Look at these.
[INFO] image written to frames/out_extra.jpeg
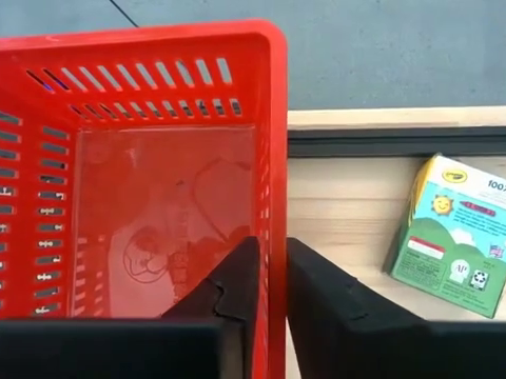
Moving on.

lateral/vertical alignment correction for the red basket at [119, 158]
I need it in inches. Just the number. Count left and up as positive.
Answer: 2.8, 0.5
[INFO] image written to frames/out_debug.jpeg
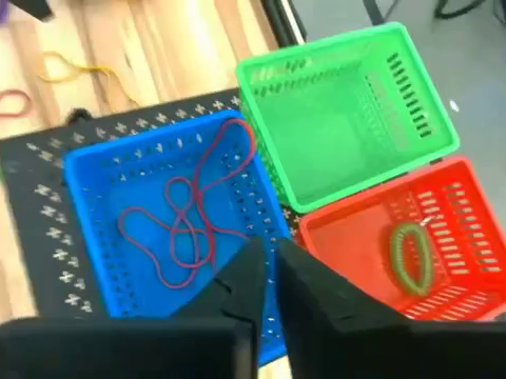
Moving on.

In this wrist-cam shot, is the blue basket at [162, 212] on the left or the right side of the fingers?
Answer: left
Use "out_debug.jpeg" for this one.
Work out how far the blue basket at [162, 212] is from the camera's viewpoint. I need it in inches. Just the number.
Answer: 10.0
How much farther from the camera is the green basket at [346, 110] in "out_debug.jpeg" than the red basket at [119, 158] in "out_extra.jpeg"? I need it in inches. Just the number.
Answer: 5.7
